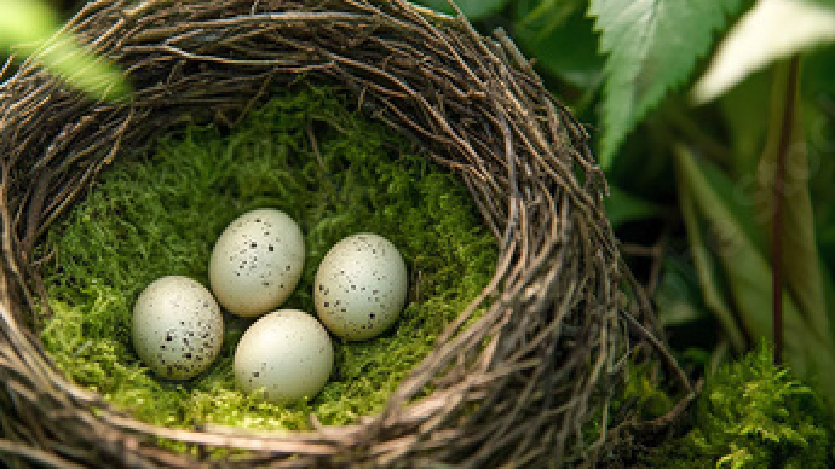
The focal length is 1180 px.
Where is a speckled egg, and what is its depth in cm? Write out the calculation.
Pixel: (361, 286)
Opposite edges: (344, 337), (376, 235)
Apparent size = √((376 - 344)² + (337 - 235)²) = 107 px
Physical size ≈ 2.1 cm
Distance from the camera = focal length × physical size / apparent size = 1180 × 2.1 / 107 = 23.2 cm
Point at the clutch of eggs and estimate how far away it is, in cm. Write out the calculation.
Pixel: (260, 291)
Opposite edges: (134, 337), (405, 276)
Apparent size = √((405 - 134)² + (337 - 276)²) = 278 px
Physical size ≈ 5.6 cm
Distance from the camera = focal length × physical size / apparent size = 1180 × 5.6 / 278 = 23.8 cm
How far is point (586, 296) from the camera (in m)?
0.21
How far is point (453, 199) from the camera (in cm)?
23.5
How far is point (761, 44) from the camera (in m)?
0.17
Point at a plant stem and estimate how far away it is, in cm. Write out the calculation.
Pixel: (780, 206)
Opposite edges: (775, 361), (792, 56)
Apparent size = √((792 - 775)² + (361 - 56)²) = 305 px
Physical size ≈ 5.6 cm
Distance from the camera = focal length × physical size / apparent size = 1180 × 5.6 / 305 = 21.7 cm
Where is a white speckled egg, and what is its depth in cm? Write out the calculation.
Pixel: (257, 262)
Opposite edges: (228, 310), (284, 213)
Apparent size = √((284 - 228)² + (310 - 213)²) = 112 px
Physical size ≈ 2.3 cm
Distance from the camera = focal length × physical size / apparent size = 1180 × 2.3 / 112 = 24.2 cm
